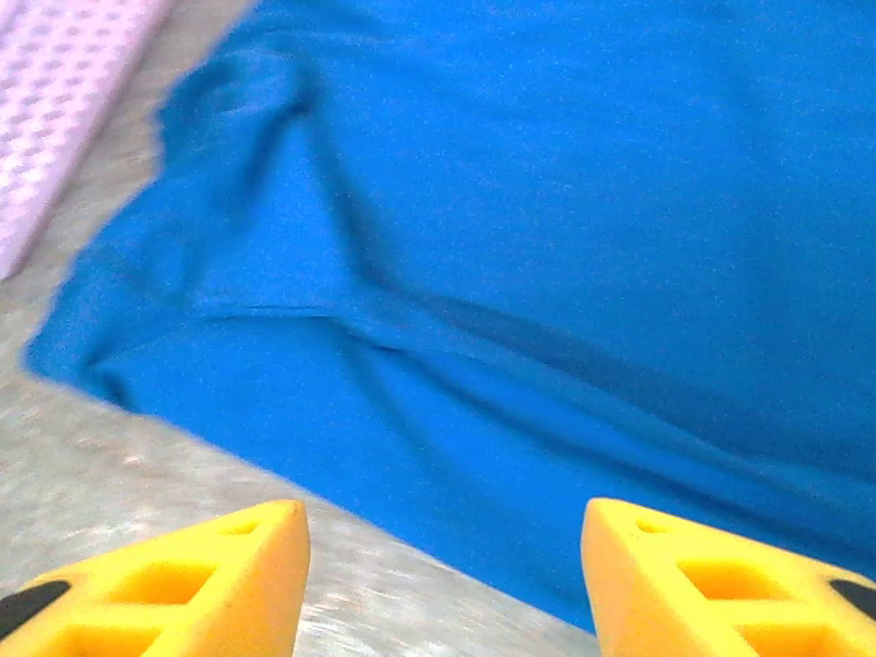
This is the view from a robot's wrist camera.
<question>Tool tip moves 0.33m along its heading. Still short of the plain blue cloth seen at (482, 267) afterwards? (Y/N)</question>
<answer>N</answer>
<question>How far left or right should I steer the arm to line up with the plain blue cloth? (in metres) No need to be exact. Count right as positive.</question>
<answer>+0.02</answer>
